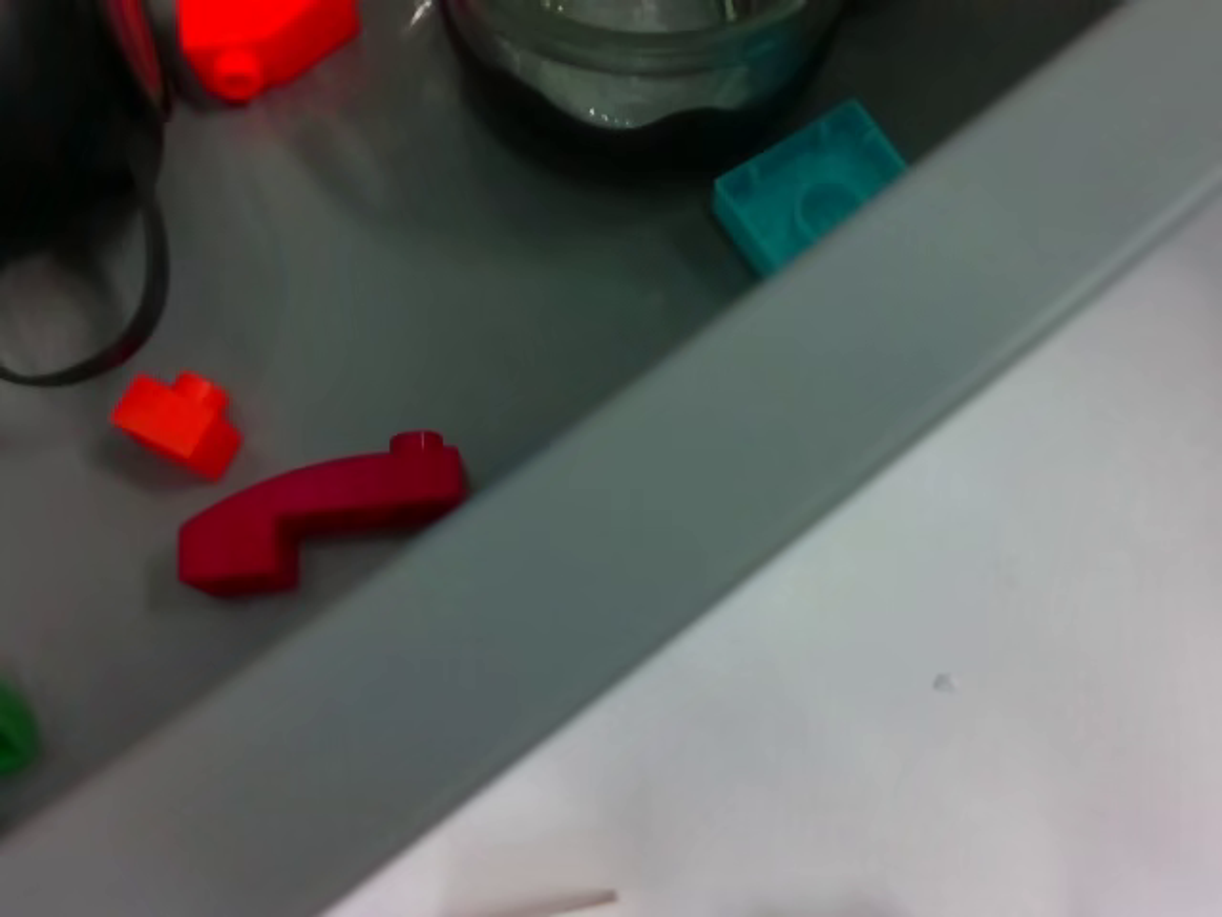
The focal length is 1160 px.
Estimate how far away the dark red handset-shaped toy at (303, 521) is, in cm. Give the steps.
Real span ≈ 5.0 cm
Edge pixels: (181, 581), (456, 448)
Apparent span = √((456 - 181)² + (581 - 448)²) = 305 px
Distance from the camera = focal length × real span / apparent span = 1160 × 5.0 / 305 = 19.0 cm
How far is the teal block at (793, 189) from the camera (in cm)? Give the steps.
Real span ≈ 3.5 cm
Edge pixels: (732, 236), (877, 127)
Apparent span = √((877 - 732)² + (236 - 127)²) = 181 px
Distance from the camera = focal length × real span / apparent span = 1160 × 3.5 / 181 = 22.4 cm
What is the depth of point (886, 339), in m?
0.056
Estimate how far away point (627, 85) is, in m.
0.186
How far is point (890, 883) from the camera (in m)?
0.198
